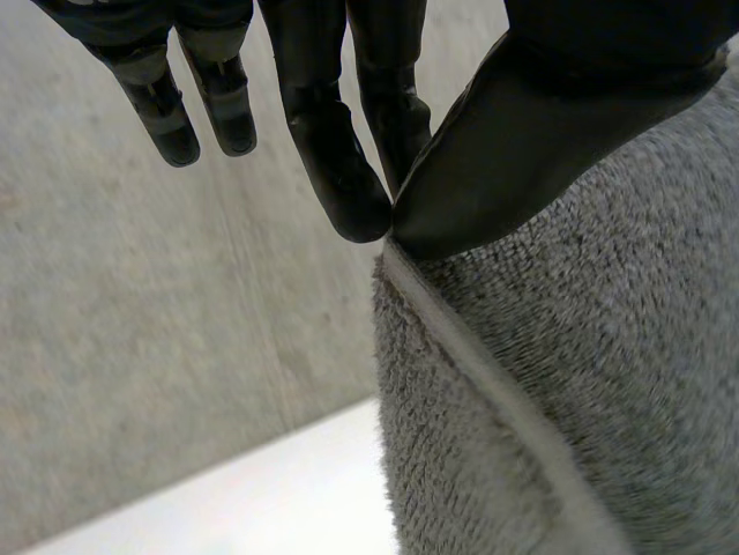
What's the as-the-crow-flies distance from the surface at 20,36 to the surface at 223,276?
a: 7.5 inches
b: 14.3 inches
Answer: b
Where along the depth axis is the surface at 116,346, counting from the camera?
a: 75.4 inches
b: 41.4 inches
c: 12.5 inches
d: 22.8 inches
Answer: d
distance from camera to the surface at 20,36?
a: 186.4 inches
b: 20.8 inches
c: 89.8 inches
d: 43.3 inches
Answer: b
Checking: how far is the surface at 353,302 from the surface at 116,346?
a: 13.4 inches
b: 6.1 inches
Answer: a
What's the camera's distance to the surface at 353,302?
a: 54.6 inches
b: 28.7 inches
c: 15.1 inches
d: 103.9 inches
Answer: b
